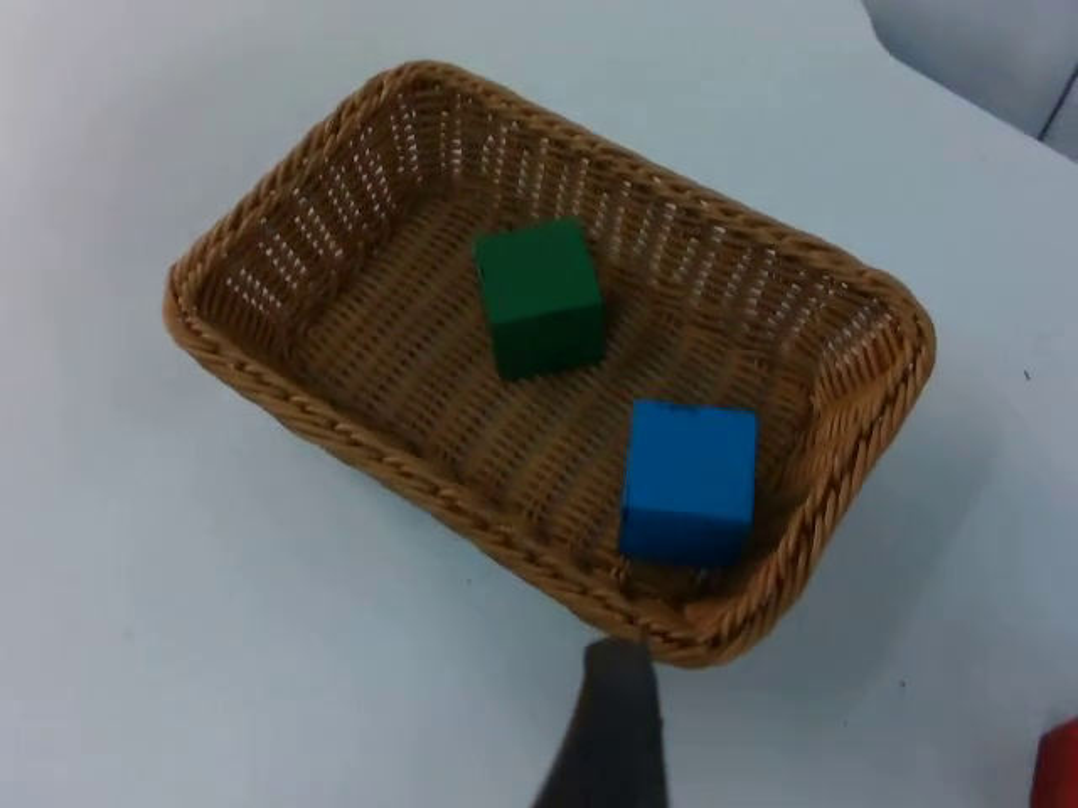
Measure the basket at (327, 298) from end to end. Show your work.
Real span ≈ 29.2 cm
Opposite edges: (271, 171), (843, 511)
Apparent span = √((843 − 271)² + (511 − 171)²) = 665 px
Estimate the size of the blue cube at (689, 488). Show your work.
Real span ≈ 6.7 cm
Opposite edges: (681, 565), (698, 407)
Apparent span = √((698 − 681)² + (565 − 407)²) = 159 px
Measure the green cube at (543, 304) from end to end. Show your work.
Real span ≈ 6.7 cm
Opposite edges: (527, 228), (557, 371)
Apparent span = √((557 − 527)² + (371 − 228)²) = 146 px
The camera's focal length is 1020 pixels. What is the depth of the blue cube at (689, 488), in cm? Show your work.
Depth = focal length × real span ÷ apparent span = 1020 × 6.7 ÷ 159 = 43.0 cm
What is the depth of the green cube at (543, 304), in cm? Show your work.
Depth = focal length × real span ÷ apparent span = 1020 × 6.7 ÷ 146 = 46.8 cm
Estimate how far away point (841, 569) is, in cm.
44.3
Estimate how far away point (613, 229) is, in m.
0.49
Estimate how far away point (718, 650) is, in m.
0.36
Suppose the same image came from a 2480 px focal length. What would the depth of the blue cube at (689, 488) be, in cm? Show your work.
Depth = focal length × real span ÷ apparent span = 2480 × 6.7 ÷ 159 = 104.5 cm
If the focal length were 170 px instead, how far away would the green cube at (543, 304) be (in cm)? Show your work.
Depth = focal length × real span ÷ apparent span = 170 × 6.7 ÷ 146 = 7.8 cm
